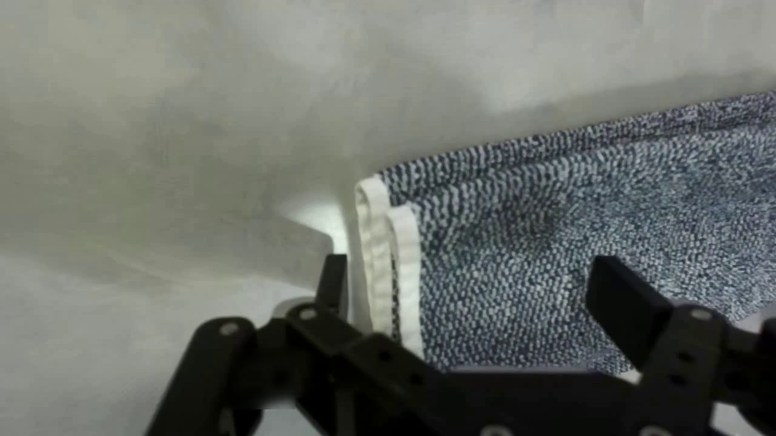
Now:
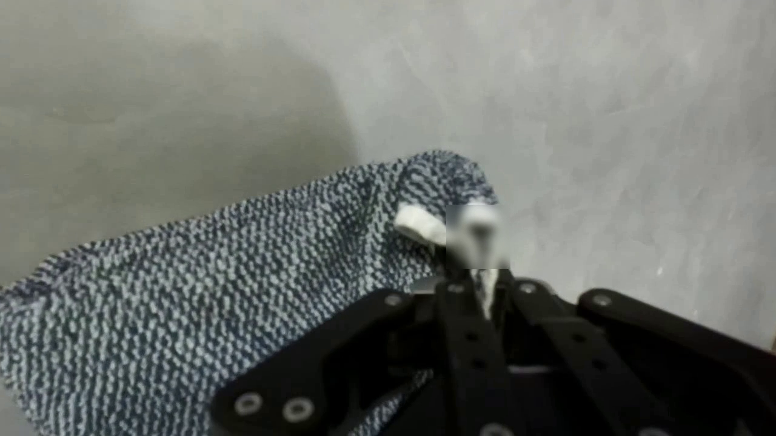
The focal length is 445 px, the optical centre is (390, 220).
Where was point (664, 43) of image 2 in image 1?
out of view
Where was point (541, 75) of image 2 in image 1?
out of view
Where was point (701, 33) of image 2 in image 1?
out of view
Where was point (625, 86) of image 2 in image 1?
out of view
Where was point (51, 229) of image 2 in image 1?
hidden
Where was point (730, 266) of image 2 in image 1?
out of view
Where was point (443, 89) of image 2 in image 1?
hidden
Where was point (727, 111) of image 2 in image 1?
out of view
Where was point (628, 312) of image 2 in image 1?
on the gripper
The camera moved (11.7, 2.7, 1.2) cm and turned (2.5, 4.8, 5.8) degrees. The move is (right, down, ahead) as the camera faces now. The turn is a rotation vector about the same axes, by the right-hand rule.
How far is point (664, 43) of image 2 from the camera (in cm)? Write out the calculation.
Match in image 1: out of view, so can't triangulate
Depth by eye: about 31.5 cm
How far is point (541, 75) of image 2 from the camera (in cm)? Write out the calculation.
Match in image 1: out of view, so can't triangulate
Depth by eye: about 26.8 cm
